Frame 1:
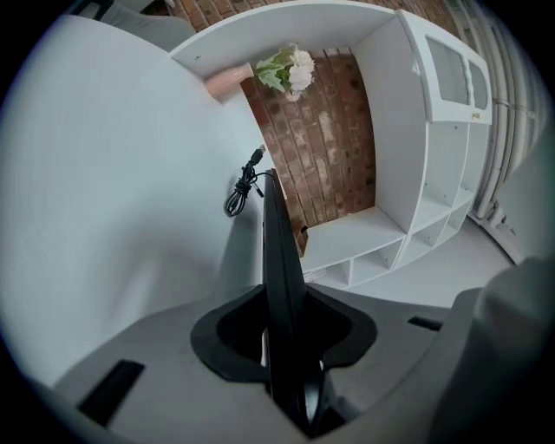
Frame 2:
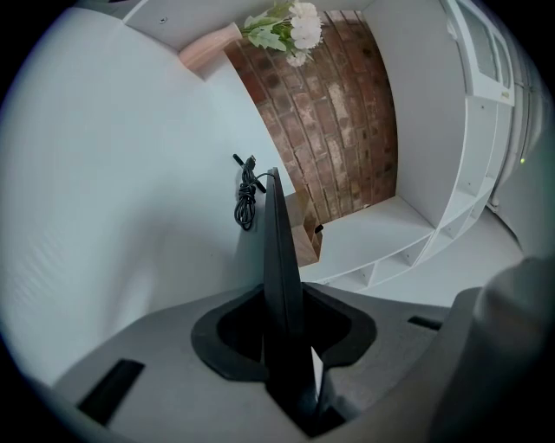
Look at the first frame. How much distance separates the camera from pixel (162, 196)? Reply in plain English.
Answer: It's about 4.3 in away.
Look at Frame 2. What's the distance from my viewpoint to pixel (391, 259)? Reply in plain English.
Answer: 21.0 in from the camera.
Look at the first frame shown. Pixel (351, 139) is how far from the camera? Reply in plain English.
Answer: The depth is 19.0 in.
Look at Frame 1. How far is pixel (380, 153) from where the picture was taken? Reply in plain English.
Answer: About 16.7 in.
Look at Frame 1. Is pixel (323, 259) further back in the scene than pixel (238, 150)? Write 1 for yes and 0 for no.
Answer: 1
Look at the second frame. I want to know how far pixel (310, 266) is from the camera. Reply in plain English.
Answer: It's about 17.2 in away.
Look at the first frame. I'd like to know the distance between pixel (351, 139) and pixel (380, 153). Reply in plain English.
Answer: 5.4 in
